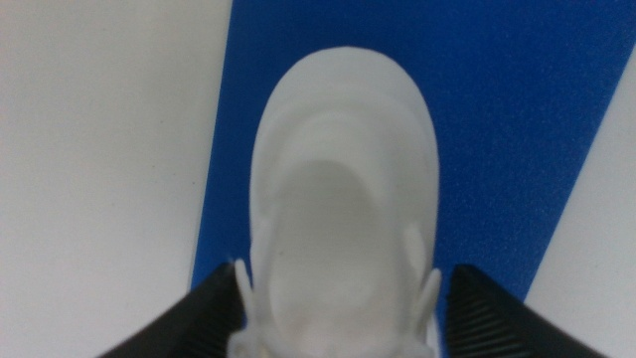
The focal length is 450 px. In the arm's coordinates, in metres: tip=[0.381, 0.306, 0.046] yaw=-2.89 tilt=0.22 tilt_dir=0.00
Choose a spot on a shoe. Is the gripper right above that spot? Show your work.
Shoe: at (342, 199)
Spot straight below the gripper: (353, 262)
Gap right in the picture ≈ -0.005 m
Gap up in the picture ≈ 0.019 m
Picture right, in the arm's axes = (cos(yaw), sin(yaw)) = (cos(-2.89), sin(-2.89)) = (-0.969, -0.249)
Picture up, in the arm's axes = (-sin(yaw), cos(yaw)) = (0.249, -0.969)
Move = gap right × picture right + gap up × picture up = -0.005 × (-0.969, -0.249) + 0.019 × (0.249, -0.969) = (0.010, -0.017) m
Target = tip + move = (0.381, 0.306) + (0.010, -0.017) = (0.391, 0.289) m
Distance to move = √(0.010² + (-0.017)²) = 0.01972 m
Lined up (within 0.02 m)? 0.01972 < 0.02, so yes
